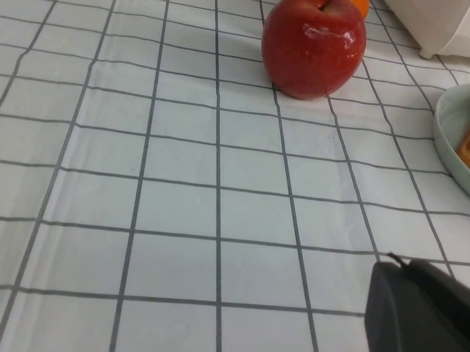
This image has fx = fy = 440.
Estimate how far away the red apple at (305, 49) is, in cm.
30.8
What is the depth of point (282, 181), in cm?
27.5
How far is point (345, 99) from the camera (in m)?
0.359
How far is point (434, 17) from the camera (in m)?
0.401
